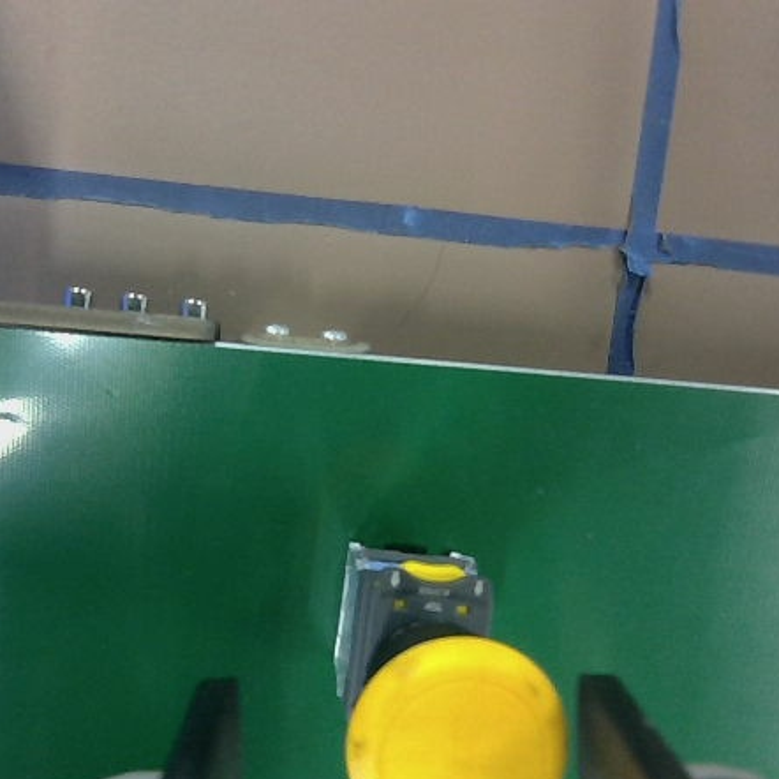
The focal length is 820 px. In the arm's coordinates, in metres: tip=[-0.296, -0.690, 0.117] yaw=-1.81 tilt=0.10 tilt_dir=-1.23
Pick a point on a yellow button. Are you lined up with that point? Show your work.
Yellow button: pixel (455, 748)
Where the gripper would land: (404, 719)
Gap right in the picture ~ 0.008 m
Gap up in the picture ~ -0.001 m
Picture right, in the arm's axes = (cos(yaw), sin(yaw)) = (cos(-1.81), sin(-1.81)) = (-0.237, -0.972)
Picture up, in the arm's axes = (-sin(yaw), cos(yaw)) = (0.972, -0.237)
Move = gap right * picture right + gap up * picture up = 0.008 * (-0.237, -0.972) + (-0.001) * (0.972, -0.237) = (-0.003, -0.008) m
Target = tip + move = (-0.296, -0.690) + (-0.003, -0.008) = (-0.299, -0.698) m
Distance to move = sqrt((-0.003)**2 + (-0.008)**2) = 0.009 m
Lined up (within 0.02 m)? 0.009 < 0.02, so yes
